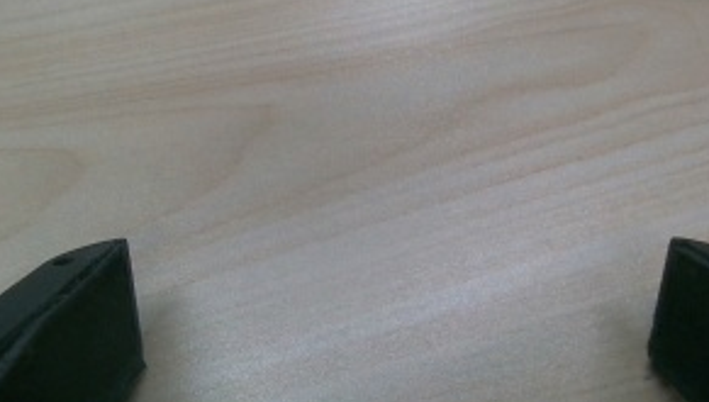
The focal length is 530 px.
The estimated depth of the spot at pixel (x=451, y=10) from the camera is 139 mm.
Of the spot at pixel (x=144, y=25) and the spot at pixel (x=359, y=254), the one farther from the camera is the spot at pixel (x=144, y=25).
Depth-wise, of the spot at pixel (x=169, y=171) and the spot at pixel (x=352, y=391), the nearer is the spot at pixel (x=352, y=391).
